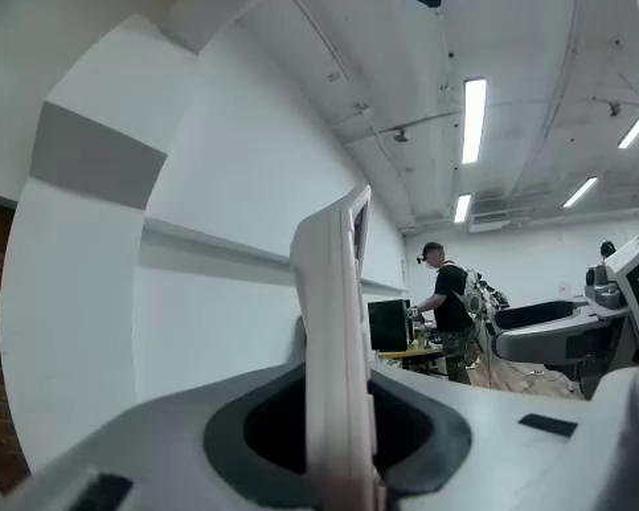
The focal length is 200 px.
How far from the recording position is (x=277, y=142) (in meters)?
1.235

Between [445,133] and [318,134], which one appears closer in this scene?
[318,134]

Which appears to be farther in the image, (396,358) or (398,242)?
(398,242)

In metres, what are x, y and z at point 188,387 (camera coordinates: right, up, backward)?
(-0.574, -0.562, -0.686)

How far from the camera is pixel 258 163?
1065 mm

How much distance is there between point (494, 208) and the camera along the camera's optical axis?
3784mm

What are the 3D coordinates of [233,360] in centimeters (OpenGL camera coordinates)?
(-44.6, -53.5, -91.3)

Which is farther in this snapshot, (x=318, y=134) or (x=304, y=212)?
(x=318, y=134)

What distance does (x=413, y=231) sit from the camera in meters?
5.192

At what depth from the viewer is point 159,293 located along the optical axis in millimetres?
691

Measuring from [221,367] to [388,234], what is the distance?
3684 millimetres

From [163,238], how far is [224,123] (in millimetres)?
635

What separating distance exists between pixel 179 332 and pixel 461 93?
10.072 ft

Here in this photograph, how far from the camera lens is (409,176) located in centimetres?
325.4

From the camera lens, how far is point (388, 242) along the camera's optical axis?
3775mm

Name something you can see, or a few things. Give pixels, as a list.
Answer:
- calculator (339, 376)

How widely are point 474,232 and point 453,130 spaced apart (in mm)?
3415

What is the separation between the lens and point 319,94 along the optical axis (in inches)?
66.46
